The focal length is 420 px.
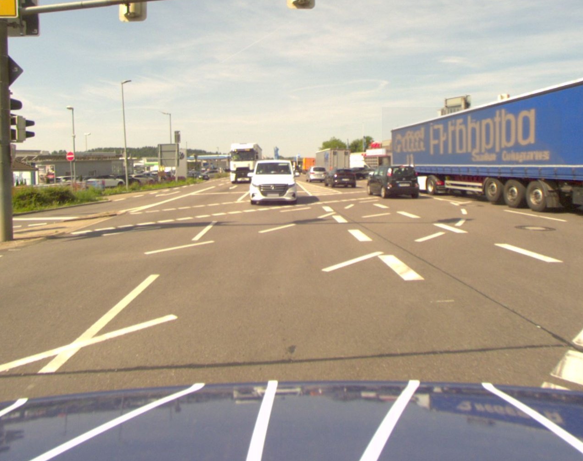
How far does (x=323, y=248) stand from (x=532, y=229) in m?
6.24

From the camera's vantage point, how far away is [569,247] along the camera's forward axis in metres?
8.81

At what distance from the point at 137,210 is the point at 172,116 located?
33.5 m

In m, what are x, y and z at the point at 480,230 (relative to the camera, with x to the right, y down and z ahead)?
(4.87, -0.08, 11.18)

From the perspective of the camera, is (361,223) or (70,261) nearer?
(70,261)

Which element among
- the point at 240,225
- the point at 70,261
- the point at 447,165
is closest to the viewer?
the point at 70,261

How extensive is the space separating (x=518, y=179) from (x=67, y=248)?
14199 mm

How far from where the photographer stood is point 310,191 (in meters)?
26.6

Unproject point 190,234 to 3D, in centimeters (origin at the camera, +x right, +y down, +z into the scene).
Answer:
(-263, 6, 1081)

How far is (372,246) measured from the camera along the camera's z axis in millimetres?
8912

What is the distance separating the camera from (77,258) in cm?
823

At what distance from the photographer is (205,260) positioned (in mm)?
7672

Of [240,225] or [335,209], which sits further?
[335,209]

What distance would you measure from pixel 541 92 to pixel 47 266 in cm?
1451

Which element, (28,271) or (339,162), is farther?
(339,162)

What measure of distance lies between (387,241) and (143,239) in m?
5.74

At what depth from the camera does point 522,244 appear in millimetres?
9207

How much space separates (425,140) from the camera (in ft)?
74.1

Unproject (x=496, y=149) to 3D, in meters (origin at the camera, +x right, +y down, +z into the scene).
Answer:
(7.78, -3.17, 16.03)

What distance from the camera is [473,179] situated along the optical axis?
19268mm

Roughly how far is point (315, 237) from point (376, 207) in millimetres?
7540

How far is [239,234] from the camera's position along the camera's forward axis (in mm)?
10648

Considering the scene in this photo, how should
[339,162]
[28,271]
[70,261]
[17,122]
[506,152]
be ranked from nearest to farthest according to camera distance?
[28,271], [70,261], [17,122], [506,152], [339,162]
